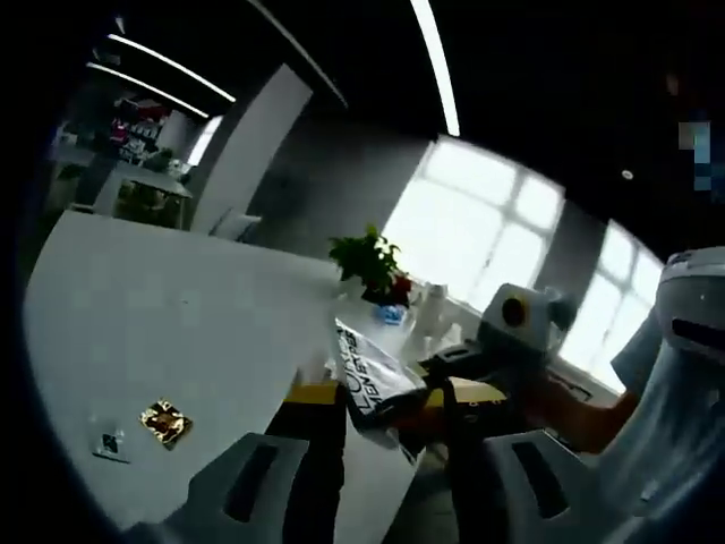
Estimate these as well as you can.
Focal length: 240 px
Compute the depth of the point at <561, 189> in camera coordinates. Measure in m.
~2.051 m.
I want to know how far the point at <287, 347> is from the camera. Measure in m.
~0.505 m.
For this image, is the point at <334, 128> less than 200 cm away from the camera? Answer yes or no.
No.
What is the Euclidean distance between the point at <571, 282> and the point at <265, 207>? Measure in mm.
~3871 mm.
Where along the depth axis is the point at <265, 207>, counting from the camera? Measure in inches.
~114.5 in.
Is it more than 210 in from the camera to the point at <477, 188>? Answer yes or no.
No.
